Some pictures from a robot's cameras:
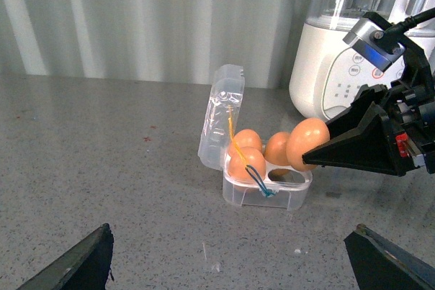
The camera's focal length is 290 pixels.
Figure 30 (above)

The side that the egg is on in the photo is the right.
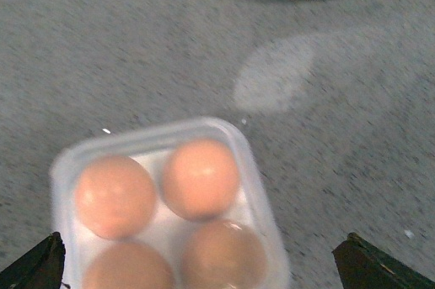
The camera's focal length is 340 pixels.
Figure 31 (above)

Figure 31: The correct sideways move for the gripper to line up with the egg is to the left.
